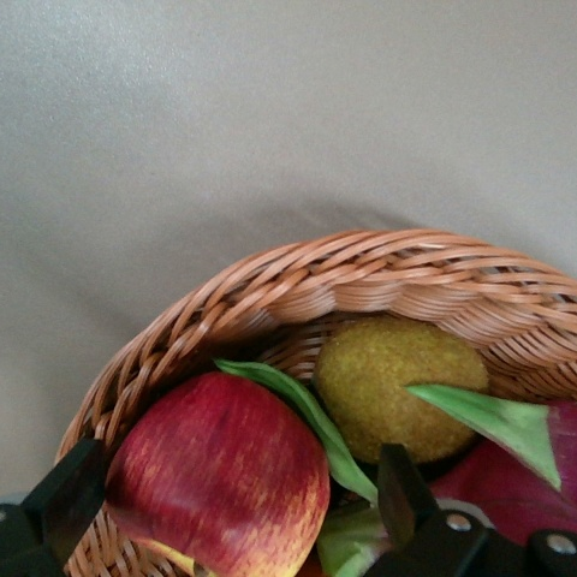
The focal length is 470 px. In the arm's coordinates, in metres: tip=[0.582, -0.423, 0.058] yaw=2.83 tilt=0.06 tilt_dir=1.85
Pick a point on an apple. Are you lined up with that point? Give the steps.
Apple: at (218, 483)
Where the gripper would land: (242, 469)
Gap right in the picture: about -0.006 m
Gap up in the picture: about 0.014 m (as if seen from straight overhead; perspective puts the point's pixel below the landing spot)
Picture right, in the arm's axes = (cos(yaw), sin(yaw)) = (cos(2.83), sin(2.83)) = (-0.952, 0.307)
Picture up, in the arm's axes = (-sin(yaw), cos(yaw)) = (-0.307, -0.952)
Move = gap right * picture right + gap up * picture up = -0.006 * (-0.952, 0.307) + 0.014 * (-0.307, -0.952) = (0.001, -0.015) m
Goal = tip + move = (0.582, -0.423) + (0.001, -0.015) = (0.583, -0.438) m
Distance to move = sqrt(0.001^2 + (-0.015)^2) = 0.015 m
Lined up (within 0.02 m)? 0.015 < 0.02, so yes
